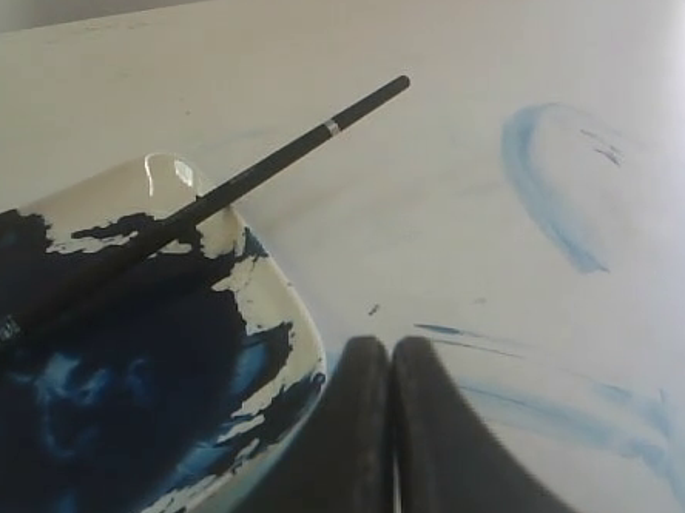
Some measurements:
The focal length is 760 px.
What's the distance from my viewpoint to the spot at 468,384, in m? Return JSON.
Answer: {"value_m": 0.313}
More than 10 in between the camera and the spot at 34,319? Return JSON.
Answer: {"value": true}
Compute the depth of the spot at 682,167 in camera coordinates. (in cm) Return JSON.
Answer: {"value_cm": 40.1}
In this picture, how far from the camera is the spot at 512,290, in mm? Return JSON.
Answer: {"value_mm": 350}
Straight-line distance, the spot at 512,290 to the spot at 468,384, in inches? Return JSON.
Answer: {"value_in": 2.3}
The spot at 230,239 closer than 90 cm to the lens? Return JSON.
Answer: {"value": true}
